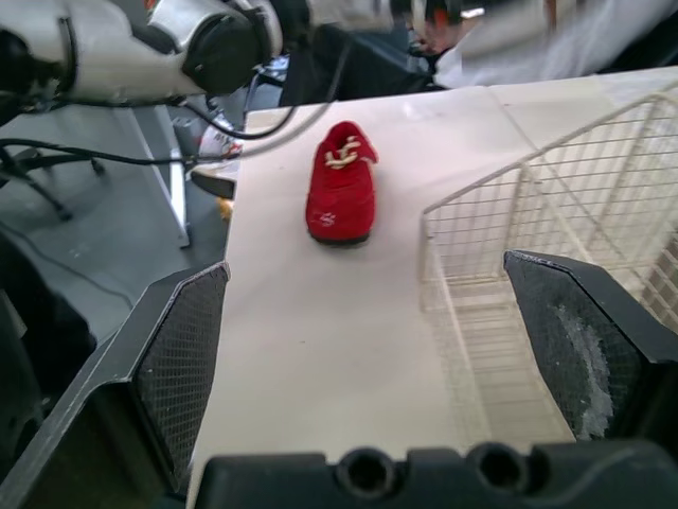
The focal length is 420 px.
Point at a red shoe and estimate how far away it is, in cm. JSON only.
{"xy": [340, 206], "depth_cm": 40.7}
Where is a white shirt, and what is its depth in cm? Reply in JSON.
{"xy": [587, 41], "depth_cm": 80.3}
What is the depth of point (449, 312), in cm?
23.0
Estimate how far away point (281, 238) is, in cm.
43.6
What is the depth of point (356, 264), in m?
0.399
